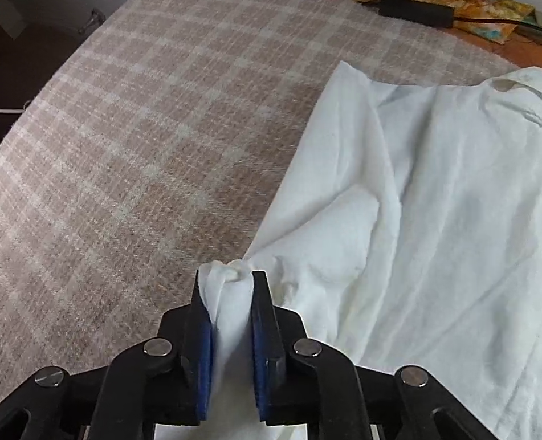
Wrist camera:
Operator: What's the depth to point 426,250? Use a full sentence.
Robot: Point 426,250 appears at a camera distance of 7.0 inches.
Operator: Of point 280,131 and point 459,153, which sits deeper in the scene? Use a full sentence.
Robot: In this photo, of point 280,131 and point 459,153, the more distant one is point 280,131.
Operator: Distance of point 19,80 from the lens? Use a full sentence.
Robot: Point 19,80 has a depth from the camera of 36.5 inches.
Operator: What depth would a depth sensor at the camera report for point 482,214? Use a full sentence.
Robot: Looking through the camera, point 482,214 is about 7.1 inches away.
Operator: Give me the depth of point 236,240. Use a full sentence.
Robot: Point 236,240 lies at roughly 8.3 inches from the camera.
